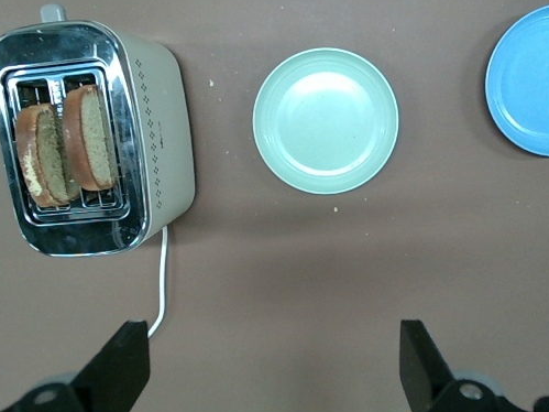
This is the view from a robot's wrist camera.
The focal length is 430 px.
**After mirroring the image left-to-right, on which side of the gripper, right or left, would the toaster sit?**
right

**Nudging the toaster so it sits further from the image's vertical centre line means moving it which way, right or left?**
left

